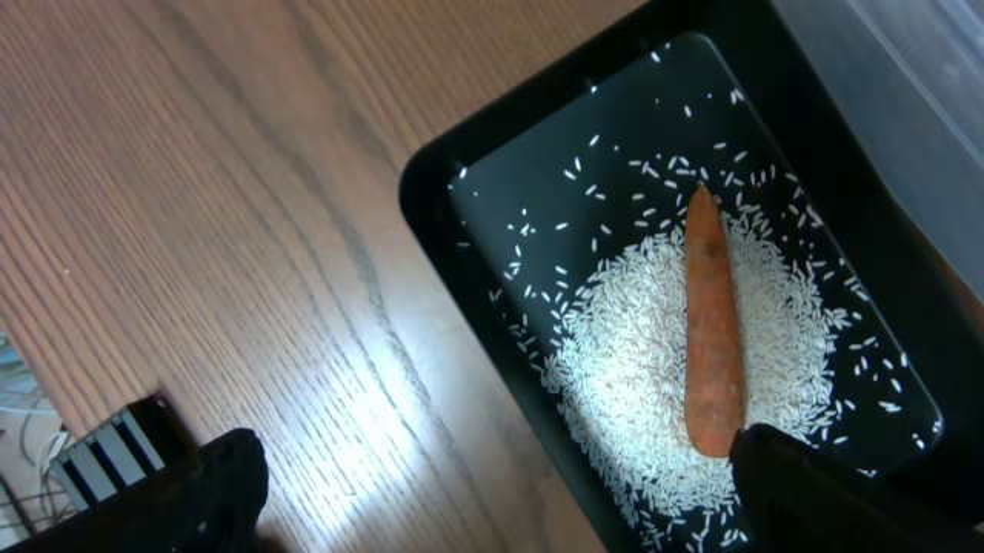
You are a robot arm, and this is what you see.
To bring the carrot within the gripper's grasp, should the gripper travel toward the camera image's left side? Format: JSON
Answer: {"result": "no"}
To centre the carrot, which direction would be counterproductive to pan, left or right? Format: JSON
Answer: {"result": "left"}
